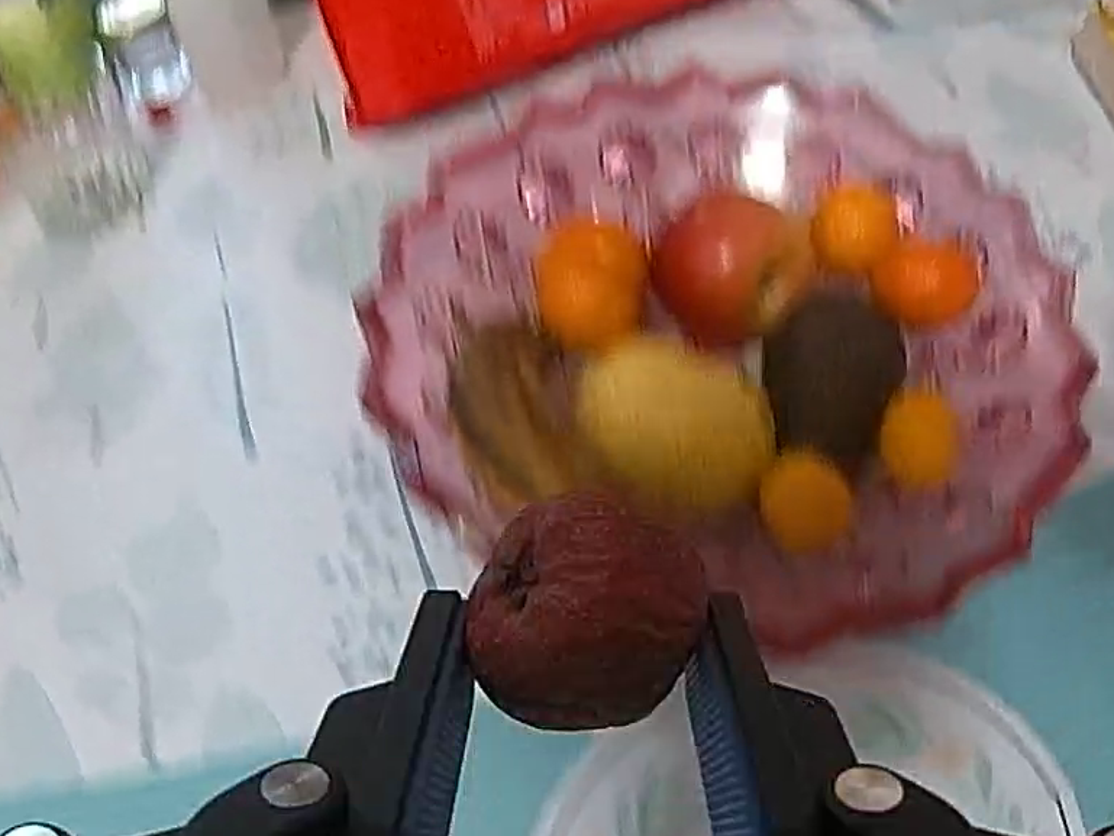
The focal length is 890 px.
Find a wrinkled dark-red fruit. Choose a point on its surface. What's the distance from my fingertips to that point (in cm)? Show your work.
Where the fingertips would meet: at (563, 627), depth ≈ 13.1 cm
Wrinkled dark-red fruit: at (584, 633), depth ≈ 10.2 cm
Forward = object depth - fingertip depth = 10.2 - 13.1 = -2.9 cm
Right of the fingertips ≈ 0.3 cm
Down from the fingertips ≈ -0.7 cm
Straight-line distance = √(forward² + right² + down²) = √((-2.9)² + 0.3² + (-0.7)²) = 3.0 cm
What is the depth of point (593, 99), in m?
0.388
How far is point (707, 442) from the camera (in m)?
0.290
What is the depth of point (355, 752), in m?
0.087
